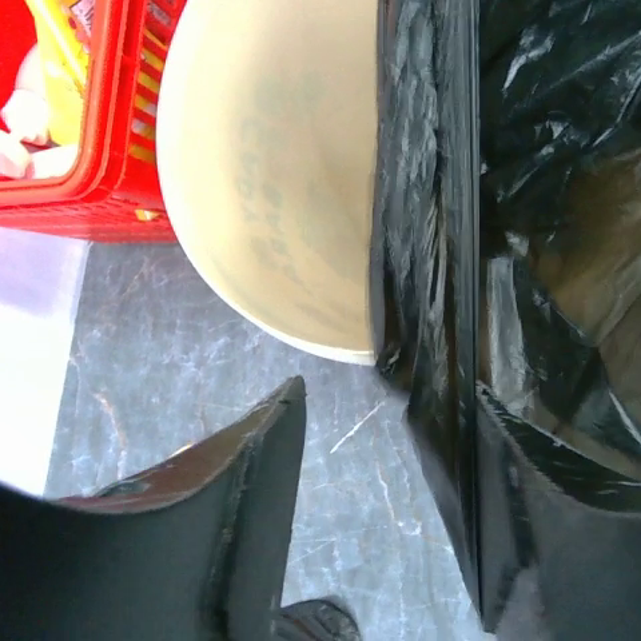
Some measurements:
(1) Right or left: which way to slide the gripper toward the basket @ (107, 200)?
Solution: Left.
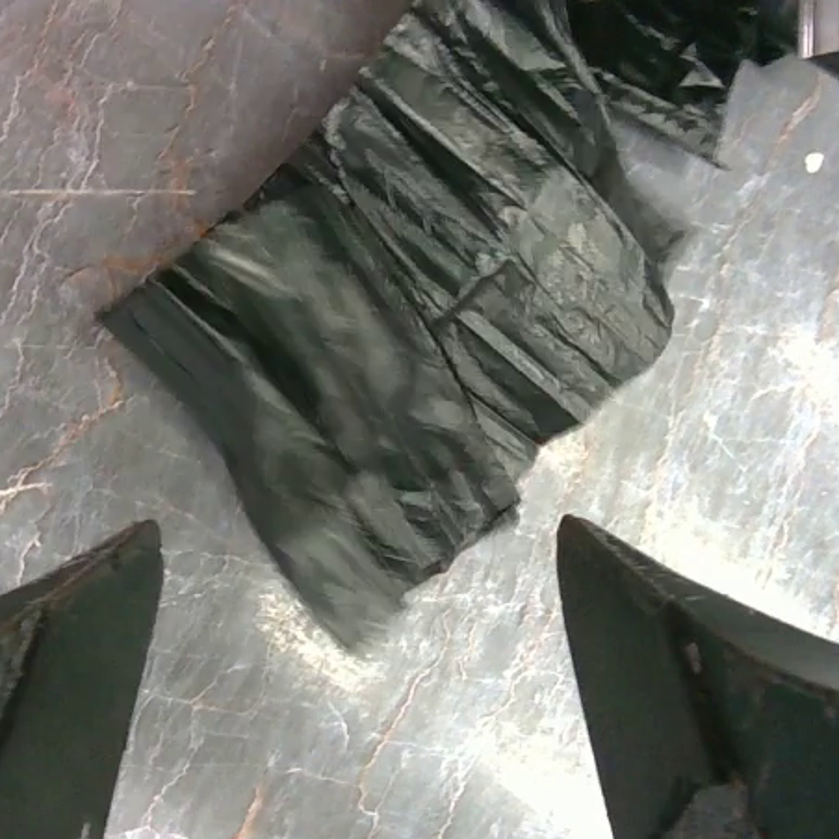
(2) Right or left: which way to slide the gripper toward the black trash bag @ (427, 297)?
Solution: Right.
